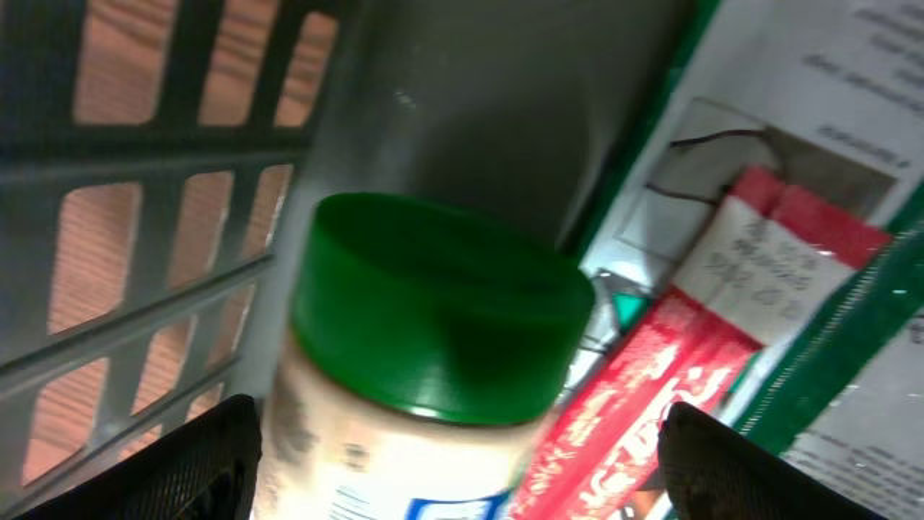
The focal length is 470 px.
**How far ahead, along the approach direction, is the long green plastic packet located at (864, 315) from the gripper fingers?**
1.2 in.

**Please report the left/right offset of the long green plastic packet located at (864, 315) from the gripper.**
Right 4.1 in.

**How far above or below the gripper's pointing line does the long green plastic packet located at (864, 315) sit in the in-hand camera?**
Up 0.3 in.

